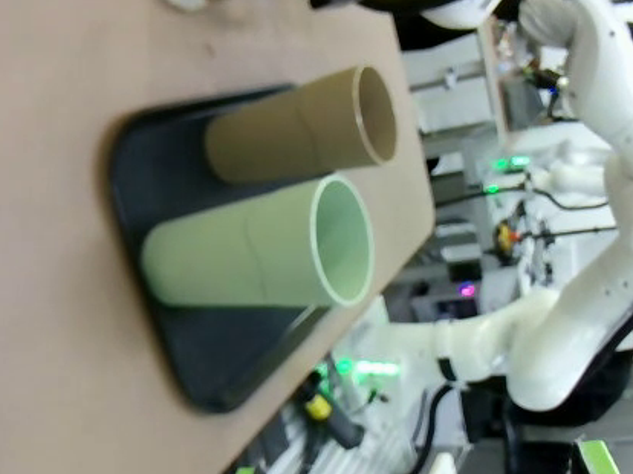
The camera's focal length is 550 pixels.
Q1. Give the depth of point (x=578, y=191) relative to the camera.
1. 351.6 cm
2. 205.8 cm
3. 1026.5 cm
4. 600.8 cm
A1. 2

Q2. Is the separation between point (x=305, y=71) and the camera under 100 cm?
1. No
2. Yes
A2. 2

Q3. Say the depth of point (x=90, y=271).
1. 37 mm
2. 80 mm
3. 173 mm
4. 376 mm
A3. 4

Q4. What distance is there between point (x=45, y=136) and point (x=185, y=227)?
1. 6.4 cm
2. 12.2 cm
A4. 2

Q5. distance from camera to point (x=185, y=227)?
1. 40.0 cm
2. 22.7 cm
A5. 1

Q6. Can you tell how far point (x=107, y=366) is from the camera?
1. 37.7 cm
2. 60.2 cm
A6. 1

